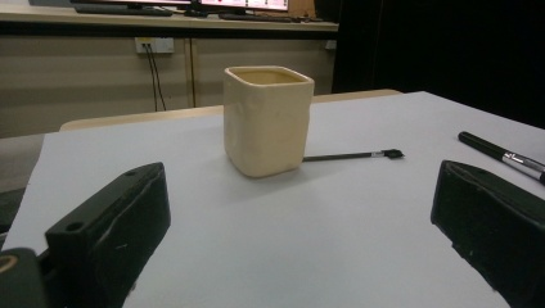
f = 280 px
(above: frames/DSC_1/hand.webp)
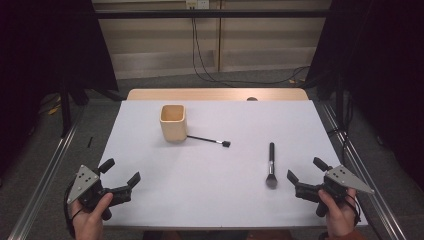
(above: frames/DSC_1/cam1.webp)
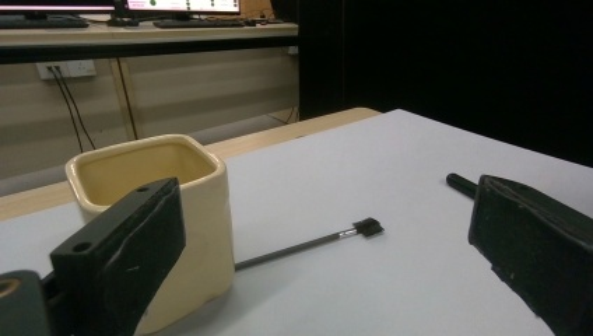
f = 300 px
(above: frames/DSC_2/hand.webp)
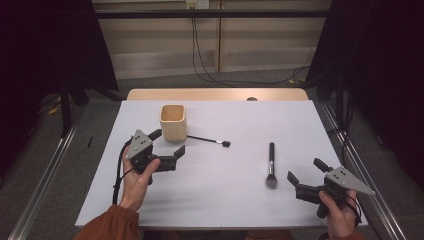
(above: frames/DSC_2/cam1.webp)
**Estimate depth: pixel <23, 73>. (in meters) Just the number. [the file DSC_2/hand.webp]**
1.034

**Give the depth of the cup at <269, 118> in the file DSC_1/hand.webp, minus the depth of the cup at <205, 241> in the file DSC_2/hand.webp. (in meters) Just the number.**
0.084

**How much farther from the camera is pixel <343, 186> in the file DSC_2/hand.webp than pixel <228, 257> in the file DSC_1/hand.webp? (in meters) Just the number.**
0.164

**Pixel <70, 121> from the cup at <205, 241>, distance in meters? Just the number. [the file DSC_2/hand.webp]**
1.301

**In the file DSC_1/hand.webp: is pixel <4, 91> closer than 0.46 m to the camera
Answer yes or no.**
No.

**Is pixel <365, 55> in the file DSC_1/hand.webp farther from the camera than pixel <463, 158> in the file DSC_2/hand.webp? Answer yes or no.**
Yes.

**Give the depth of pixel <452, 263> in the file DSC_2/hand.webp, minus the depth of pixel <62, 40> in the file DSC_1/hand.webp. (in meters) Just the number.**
-0.856

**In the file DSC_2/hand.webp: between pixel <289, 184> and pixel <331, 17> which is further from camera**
pixel <331, 17>

